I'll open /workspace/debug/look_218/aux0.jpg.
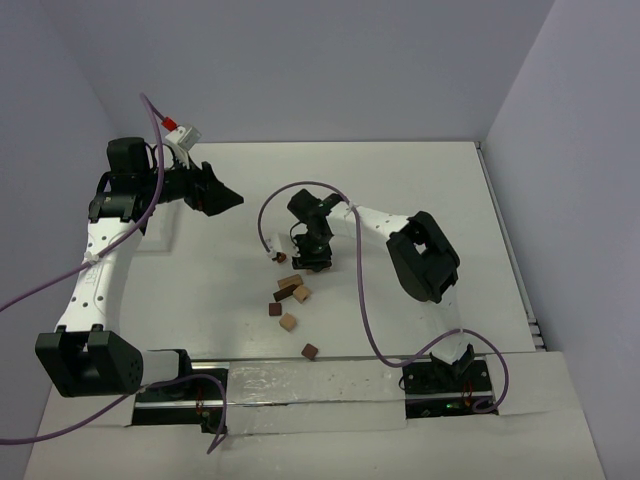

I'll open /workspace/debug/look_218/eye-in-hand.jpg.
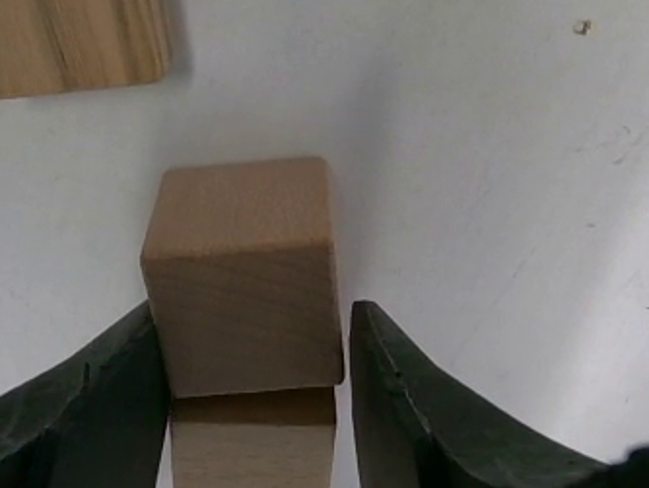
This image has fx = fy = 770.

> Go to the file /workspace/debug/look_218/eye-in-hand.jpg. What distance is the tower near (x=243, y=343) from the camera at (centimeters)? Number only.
12.4
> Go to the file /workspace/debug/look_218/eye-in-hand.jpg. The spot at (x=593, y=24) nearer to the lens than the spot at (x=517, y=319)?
yes
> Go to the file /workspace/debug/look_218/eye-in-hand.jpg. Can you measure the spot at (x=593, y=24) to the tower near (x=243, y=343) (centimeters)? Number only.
7.9
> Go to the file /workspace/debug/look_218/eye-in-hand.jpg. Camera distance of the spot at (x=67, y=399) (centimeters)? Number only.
9.2
